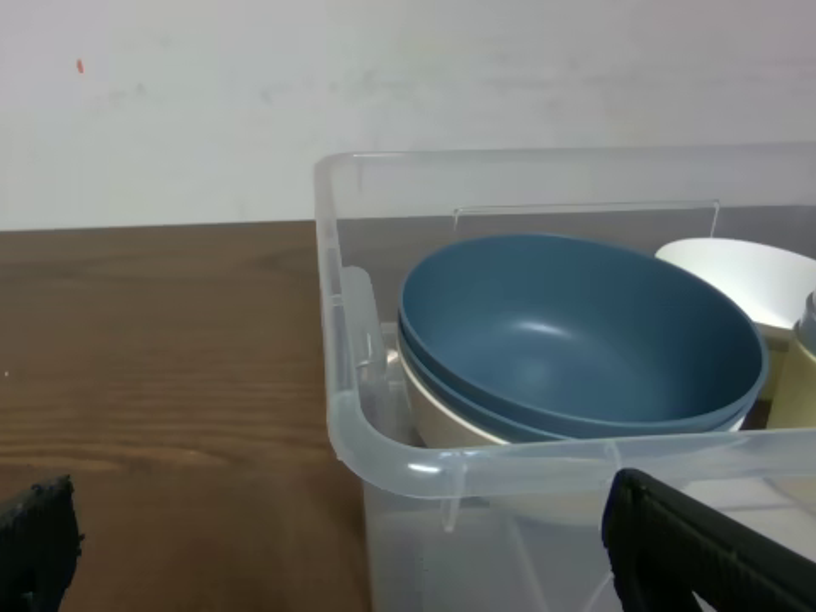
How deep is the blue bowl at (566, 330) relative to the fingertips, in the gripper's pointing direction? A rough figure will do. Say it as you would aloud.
twenty-three centimetres

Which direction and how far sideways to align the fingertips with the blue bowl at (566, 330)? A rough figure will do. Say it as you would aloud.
fifteen centimetres right

